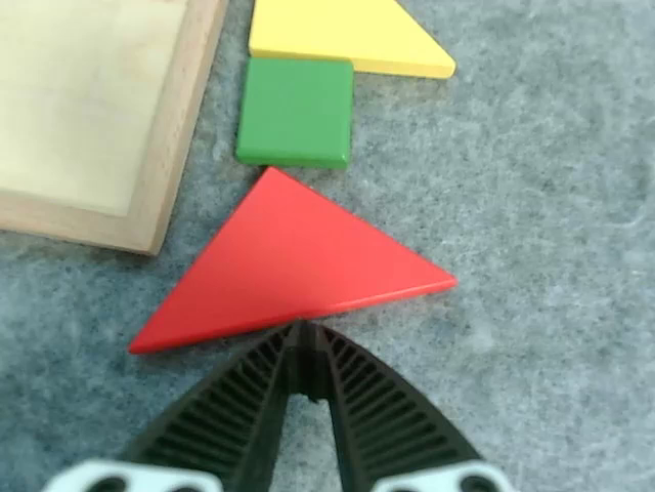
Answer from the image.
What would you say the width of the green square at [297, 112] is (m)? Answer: 0.034m
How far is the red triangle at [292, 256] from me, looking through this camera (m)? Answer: 0.131m
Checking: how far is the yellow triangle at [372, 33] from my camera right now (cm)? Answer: 15.0cm
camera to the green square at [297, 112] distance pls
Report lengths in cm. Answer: 14.2cm
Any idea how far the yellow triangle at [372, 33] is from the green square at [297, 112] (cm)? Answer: 3.7cm
